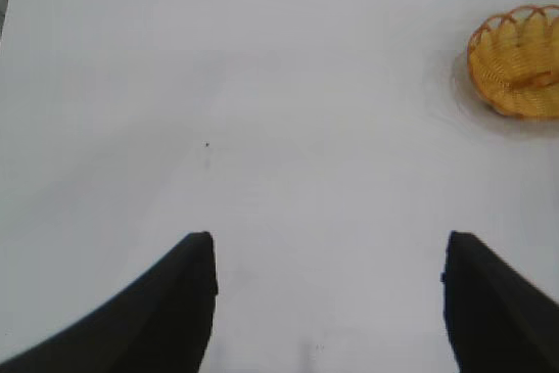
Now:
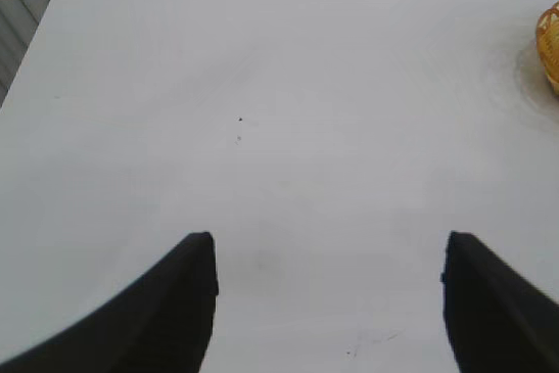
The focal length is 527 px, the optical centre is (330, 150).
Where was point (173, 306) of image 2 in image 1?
on the gripper
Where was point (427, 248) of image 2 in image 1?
[377, 257]
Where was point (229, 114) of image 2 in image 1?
[197, 140]
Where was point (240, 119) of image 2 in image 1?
[207, 144]
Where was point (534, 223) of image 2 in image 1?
[464, 228]
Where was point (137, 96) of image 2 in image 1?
[109, 126]
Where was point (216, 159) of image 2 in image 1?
[190, 187]
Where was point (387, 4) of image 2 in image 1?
[335, 10]
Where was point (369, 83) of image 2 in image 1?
[322, 98]
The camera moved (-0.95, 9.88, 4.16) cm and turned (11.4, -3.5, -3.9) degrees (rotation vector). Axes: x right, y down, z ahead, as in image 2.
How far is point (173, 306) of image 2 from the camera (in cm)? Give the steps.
In image 1: it moves with the camera, so can't triangulate
Depth by eye ~ 9.4 cm
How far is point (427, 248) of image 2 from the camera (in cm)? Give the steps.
In image 1: (377, 257)
Lens distortion: small
With the camera's turn undone = (377, 257) rotated by (-11.4, 3.5, 3.9) degrees = (402, 378)
Parallax in y = 378 - 248 = 130 px
Pixels from centre = 378 - 150 = 228 px
Depth = (focal length * move down - pixels from centre * move ahead) / parallax = (527 * 9.88 - 228 * 4.16) / 130 = (5206.76 - 948.48) / 130 = 4258.28 / 130 = 32.8 cm
